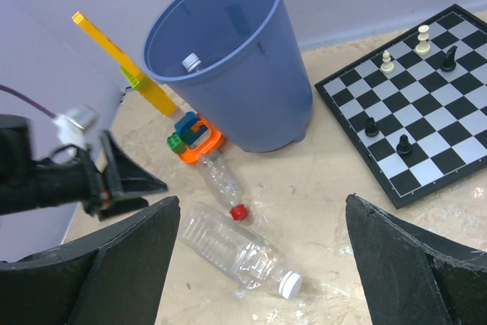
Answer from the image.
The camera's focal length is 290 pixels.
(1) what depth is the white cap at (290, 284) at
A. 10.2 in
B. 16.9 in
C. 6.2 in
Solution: B.
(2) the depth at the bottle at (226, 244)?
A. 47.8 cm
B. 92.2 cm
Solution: A.
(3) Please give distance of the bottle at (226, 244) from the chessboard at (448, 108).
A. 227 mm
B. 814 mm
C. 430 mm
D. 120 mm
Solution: C.
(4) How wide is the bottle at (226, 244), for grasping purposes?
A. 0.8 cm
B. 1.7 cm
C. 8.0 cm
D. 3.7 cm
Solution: C.
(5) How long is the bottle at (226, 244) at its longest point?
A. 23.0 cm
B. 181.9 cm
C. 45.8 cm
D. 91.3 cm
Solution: A.
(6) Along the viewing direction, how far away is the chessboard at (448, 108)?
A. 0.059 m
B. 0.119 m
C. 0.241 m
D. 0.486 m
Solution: D.
